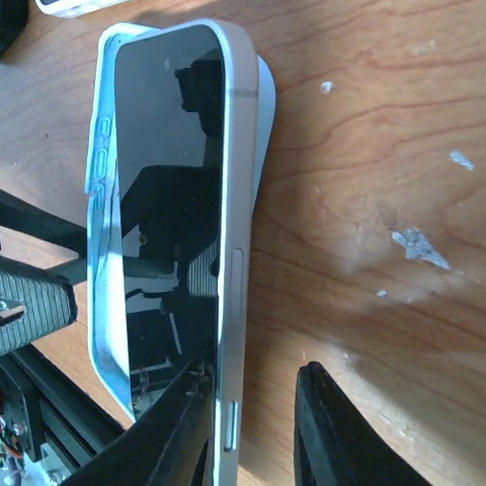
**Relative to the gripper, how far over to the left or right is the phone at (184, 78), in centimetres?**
It comes to 1.7 cm left.

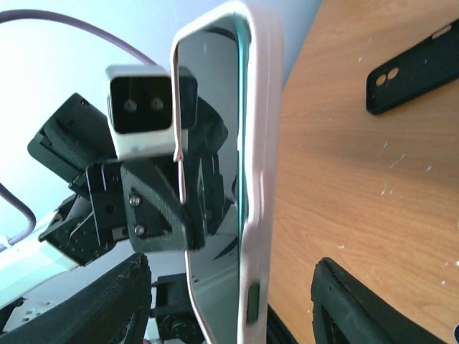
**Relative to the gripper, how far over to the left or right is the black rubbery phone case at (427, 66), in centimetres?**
It comes to 23.2 cm right.

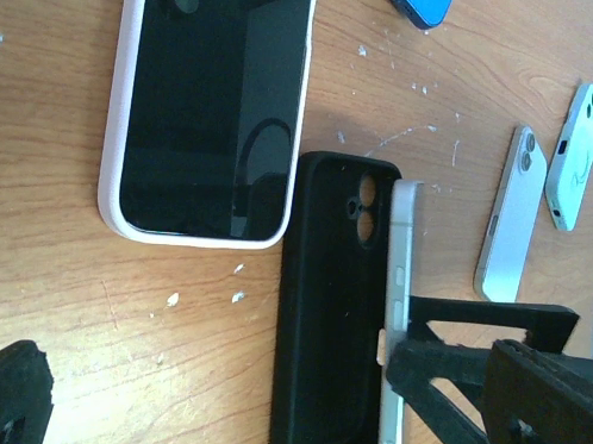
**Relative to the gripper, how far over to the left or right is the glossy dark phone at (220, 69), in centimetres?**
It comes to 1.5 cm left.

